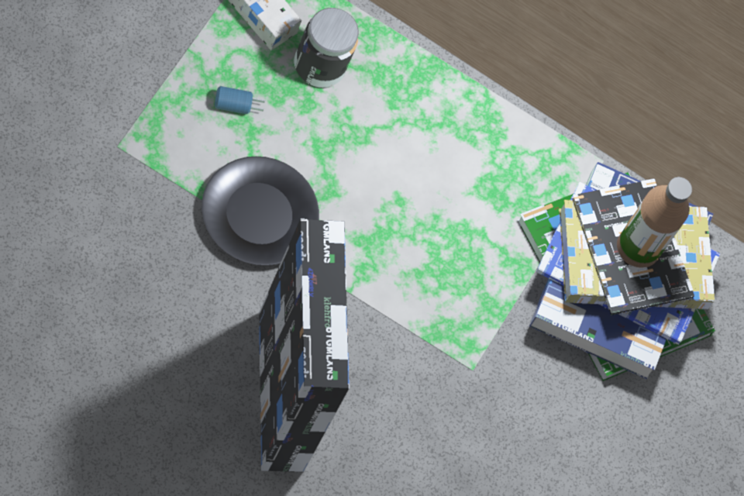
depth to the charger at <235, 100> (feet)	13.0
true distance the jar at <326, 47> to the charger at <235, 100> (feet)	0.5
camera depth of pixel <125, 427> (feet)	12.4
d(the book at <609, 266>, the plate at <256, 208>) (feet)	1.5
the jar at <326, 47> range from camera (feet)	12.9
